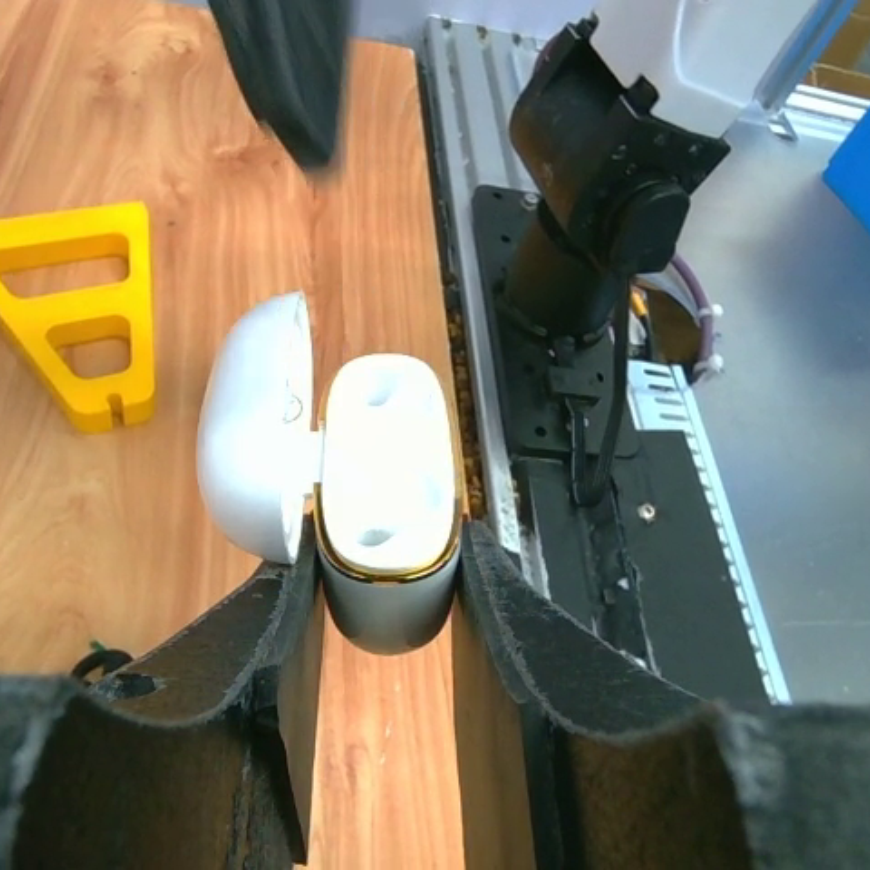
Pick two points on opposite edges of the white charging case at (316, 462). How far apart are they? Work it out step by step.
Real span ≈ 4.2 cm
Endpoints: (206, 400), (457, 541)
Span in pixels = √((457 − 206)² + (541 − 400)²) = 288 px
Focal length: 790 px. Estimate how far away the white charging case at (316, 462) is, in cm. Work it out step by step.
Distance = focal length × real span ÷ span in pixels = 790 × 4.2 ÷ 288 = 11.5 cm
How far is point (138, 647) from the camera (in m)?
0.296
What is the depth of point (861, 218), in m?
0.600
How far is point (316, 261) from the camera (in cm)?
43.5
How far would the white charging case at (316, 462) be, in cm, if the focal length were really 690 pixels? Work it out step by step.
Distance = focal length × real span ÷ span in pixels = 690 × 4.2 ÷ 288 = 10.1 cm
